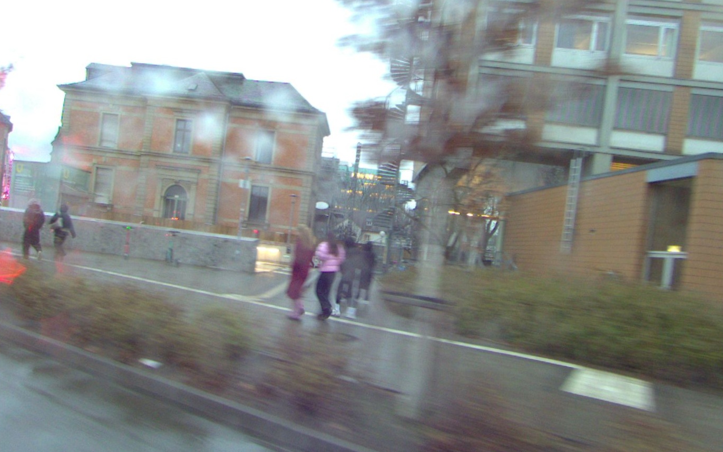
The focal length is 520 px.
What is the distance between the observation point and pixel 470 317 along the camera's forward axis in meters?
10.7

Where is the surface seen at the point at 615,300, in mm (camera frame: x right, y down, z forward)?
(4348, 1250, 9339)

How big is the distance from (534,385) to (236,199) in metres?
34.3

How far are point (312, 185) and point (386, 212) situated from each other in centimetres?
734

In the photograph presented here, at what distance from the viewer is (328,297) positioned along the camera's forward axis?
33.0ft

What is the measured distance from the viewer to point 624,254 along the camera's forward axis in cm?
1833

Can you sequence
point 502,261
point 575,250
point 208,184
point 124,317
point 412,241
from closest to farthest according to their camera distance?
point 124,317, point 575,250, point 502,261, point 208,184, point 412,241

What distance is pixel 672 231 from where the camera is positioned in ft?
58.2

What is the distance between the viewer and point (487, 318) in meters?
10.6

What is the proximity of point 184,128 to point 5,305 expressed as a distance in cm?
3346

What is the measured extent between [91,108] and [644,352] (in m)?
41.1

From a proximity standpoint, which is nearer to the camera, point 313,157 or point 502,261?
point 502,261

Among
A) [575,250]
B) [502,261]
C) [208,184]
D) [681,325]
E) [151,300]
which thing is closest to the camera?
[151,300]

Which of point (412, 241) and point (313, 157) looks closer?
point (313, 157)

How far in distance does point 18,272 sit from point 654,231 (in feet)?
58.4

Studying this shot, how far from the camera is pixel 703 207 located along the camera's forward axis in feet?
49.9

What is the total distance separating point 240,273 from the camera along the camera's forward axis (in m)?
19.3

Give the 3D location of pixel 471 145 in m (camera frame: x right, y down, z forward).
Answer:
(0.91, -0.65, 4.54)

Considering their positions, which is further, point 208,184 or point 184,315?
point 208,184

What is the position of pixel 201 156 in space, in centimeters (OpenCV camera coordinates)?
(-1196, -501, 3819)

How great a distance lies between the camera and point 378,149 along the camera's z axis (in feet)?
16.0

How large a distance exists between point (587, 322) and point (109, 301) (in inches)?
299

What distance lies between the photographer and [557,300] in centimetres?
1004
